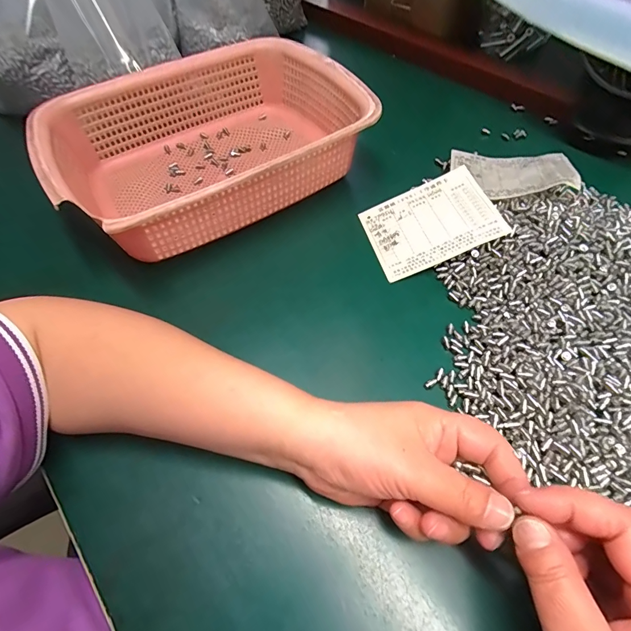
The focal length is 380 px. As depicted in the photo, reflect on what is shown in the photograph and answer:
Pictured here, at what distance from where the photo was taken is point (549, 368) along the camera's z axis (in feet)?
0.893

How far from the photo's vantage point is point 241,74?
0.443 m

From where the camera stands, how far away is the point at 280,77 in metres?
0.443

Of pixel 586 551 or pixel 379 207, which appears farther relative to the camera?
pixel 379 207

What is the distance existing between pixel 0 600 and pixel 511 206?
1.429ft

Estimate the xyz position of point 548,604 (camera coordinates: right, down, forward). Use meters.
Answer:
(0.097, 0.120, 0.158)

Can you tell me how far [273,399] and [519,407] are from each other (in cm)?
16.8

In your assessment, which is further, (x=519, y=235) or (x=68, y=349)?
(x=519, y=235)

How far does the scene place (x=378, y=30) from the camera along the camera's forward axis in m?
0.609

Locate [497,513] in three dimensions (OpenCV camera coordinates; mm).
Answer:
(87, 94, 182)

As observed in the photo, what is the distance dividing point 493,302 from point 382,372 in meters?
0.110

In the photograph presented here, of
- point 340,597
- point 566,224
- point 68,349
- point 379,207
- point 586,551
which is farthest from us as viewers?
point 379,207

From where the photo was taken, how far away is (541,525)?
17.3 cm

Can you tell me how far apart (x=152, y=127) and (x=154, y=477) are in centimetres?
38.3

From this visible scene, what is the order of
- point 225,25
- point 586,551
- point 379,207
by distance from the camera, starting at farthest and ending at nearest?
point 225,25 → point 379,207 → point 586,551

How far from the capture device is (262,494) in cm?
24.4

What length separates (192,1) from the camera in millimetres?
481

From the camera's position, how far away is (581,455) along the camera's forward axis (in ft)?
0.793

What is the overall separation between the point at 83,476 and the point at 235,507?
10.3 cm

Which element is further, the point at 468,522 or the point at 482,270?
the point at 482,270

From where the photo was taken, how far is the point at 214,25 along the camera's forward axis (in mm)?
464

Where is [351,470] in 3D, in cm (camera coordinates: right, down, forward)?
(1.8, 8.0, 19.7)

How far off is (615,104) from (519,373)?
322 millimetres
